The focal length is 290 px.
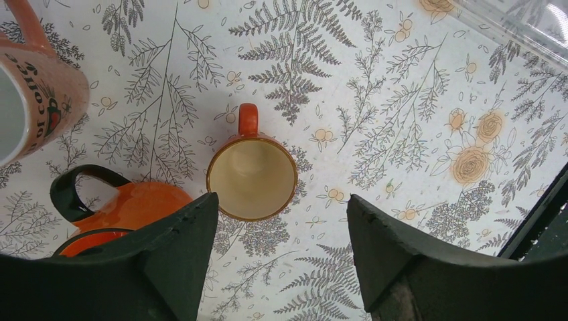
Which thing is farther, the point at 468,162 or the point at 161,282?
the point at 468,162

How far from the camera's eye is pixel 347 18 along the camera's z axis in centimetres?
23.0

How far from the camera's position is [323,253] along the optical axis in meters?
0.30

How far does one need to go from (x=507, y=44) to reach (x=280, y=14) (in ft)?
0.68

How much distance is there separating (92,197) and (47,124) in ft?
0.36

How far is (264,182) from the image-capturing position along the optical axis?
0.23 m

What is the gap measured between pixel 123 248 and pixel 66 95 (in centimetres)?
14.9

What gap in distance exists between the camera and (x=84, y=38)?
0.682 ft

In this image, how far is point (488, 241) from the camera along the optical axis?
33.2cm

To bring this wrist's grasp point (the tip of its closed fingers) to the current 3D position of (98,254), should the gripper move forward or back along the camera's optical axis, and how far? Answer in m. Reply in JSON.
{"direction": "back", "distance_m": 0.079}

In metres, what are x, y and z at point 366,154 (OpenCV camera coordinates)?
(0.076, -0.008, 0.272)

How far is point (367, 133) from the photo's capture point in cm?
26.5

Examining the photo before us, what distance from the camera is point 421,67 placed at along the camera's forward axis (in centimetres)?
25.2

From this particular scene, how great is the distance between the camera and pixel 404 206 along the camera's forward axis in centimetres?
29.8

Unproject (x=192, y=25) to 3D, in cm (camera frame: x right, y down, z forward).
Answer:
(-7.0, -10.4, 21.5)

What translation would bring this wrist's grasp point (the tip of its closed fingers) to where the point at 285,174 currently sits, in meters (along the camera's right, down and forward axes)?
(0.002, -0.011, 0.067)

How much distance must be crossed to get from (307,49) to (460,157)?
189 mm

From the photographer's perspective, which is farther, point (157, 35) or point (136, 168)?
point (136, 168)

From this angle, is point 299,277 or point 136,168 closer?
point 136,168

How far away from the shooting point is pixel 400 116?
26.4cm

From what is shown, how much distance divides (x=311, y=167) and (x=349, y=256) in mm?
114

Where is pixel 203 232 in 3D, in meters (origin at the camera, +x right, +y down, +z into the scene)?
(-0.035, 0.029, 0.123)

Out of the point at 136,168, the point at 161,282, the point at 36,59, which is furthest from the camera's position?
the point at 136,168

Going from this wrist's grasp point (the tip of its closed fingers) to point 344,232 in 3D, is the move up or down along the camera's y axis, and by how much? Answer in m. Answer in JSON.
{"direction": "down", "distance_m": 0.053}

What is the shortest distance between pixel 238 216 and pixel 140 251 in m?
0.14

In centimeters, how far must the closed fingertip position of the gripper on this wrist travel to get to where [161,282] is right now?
7.7

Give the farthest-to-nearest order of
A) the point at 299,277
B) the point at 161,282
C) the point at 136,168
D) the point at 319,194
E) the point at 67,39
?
1. the point at 299,277
2. the point at 319,194
3. the point at 136,168
4. the point at 67,39
5. the point at 161,282
